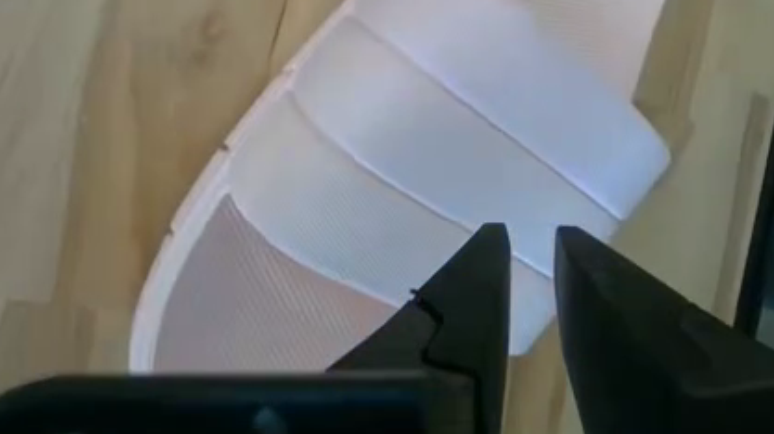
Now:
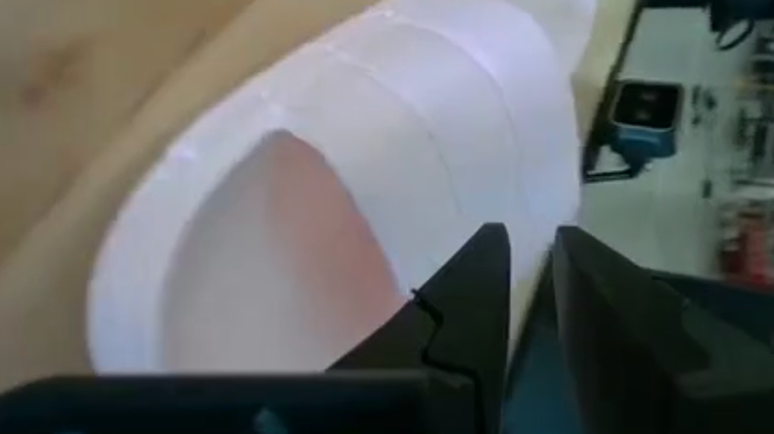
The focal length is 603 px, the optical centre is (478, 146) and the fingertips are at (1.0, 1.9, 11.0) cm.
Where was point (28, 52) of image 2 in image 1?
[184, 22]
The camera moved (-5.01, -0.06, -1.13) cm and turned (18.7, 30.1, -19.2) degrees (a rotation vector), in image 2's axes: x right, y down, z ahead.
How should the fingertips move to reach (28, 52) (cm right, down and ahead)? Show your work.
Match in image 1: (184, 22)
Lens distortion: small
Without the rotation = (184, 22) rotated by (-18.7, -30.1, 19.2) degrees = (-301, 6)
Shift in x = -301 − 28 = -329 px
Pixels from centre = -301 − 478 = -779 px
Depth = (focal length × move right − pixels from centre × move ahead) / shift = (603 × (-5.01) − (-779) × (-1.13)) / (-329) = (-3021.03 − 880.27) / (-329) = -3901.3 / (-329) = 11.9 cm
Right of the camera = (x − centre x) × depth / focal length = (28 − 478) × 11.9 / 603 = -8.9 cm
Down from the camera = (y − centre y) × depth / focal length = (52 − 146) × 11.9 / 603 = -1.9 cm
From the fingertips = (right, down, depth) − fingertips = (-8.9, -1.9, 11.9) − (1.0, 1.9, 11.0) = (-9.9, -3.8, 0.9) cm
Would closing now pinch that exact spot? no
